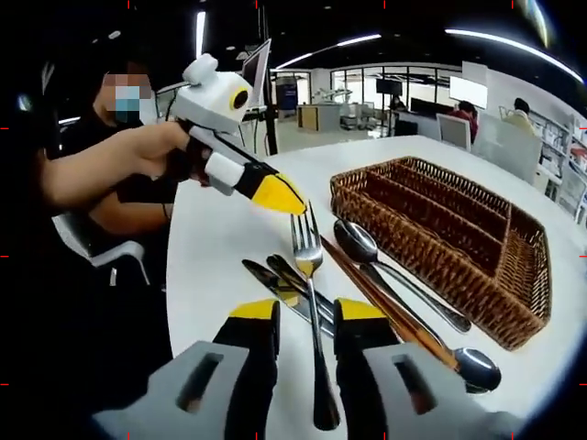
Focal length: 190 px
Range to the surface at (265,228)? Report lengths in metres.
Approximately 0.27 m
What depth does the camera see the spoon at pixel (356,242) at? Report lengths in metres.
Approximately 0.21 m
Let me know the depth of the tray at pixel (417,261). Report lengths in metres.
Approximately 0.18 m
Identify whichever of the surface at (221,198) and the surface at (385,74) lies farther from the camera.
The surface at (385,74)
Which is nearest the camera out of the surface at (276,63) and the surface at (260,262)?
The surface at (260,262)
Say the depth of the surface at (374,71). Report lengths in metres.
Approximately 4.17 m
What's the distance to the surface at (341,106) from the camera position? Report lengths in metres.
Approximately 4.42 m
